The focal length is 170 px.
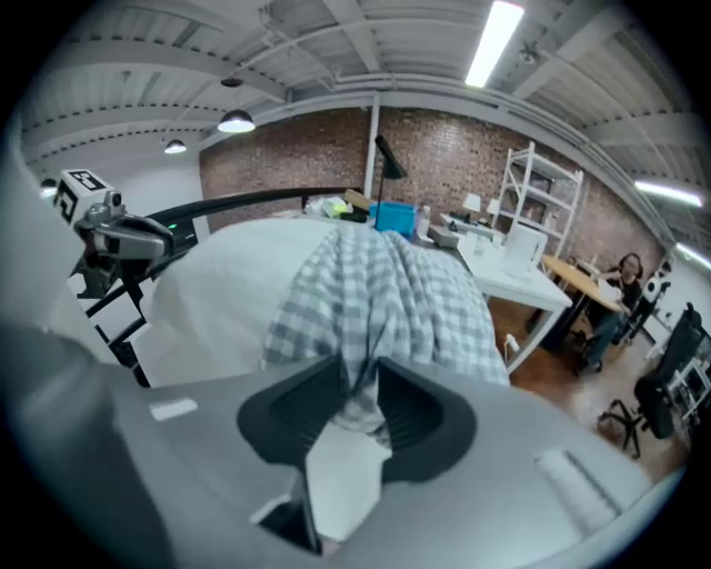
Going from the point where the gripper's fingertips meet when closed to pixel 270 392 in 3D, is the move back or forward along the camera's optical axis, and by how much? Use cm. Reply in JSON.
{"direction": "back", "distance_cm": 4.2}

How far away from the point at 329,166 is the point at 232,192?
311.6cm

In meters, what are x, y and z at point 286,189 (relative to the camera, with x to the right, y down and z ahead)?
(-0.571, -0.696, 1.191)

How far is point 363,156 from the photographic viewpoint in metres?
2.48

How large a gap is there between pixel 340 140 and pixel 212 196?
4.60m

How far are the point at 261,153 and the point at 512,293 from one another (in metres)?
4.68

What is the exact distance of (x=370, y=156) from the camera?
2.32 m

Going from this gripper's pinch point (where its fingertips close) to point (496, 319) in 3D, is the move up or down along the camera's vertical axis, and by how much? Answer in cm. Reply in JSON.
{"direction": "down", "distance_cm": 40.8}

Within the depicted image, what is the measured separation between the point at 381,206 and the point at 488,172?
86.22 inches

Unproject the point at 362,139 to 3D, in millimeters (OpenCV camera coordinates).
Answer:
(84, -2300, 2347)

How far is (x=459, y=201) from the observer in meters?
2.31

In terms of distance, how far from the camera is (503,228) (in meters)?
2.17

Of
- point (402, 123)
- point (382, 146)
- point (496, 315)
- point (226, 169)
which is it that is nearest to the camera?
point (382, 146)

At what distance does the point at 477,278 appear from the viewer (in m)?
0.61

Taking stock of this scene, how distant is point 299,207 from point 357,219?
3.05 meters

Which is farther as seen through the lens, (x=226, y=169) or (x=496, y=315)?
(x=226, y=169)

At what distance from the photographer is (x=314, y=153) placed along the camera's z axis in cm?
269.2

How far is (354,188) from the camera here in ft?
8.35

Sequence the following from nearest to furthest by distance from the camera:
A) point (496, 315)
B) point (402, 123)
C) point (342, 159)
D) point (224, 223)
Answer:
point (496, 315)
point (402, 123)
point (342, 159)
point (224, 223)

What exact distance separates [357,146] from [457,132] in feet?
5.34

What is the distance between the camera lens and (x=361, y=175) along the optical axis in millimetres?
2639

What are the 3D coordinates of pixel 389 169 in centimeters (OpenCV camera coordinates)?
(15.9, -53.8, 75.0)

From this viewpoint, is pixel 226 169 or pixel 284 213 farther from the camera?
pixel 226 169

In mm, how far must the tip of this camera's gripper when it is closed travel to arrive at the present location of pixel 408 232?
1042

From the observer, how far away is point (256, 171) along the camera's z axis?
3212 millimetres

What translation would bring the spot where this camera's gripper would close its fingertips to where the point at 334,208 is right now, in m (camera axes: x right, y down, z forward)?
(-0.108, -0.400, 0.706)

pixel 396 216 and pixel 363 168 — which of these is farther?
pixel 363 168
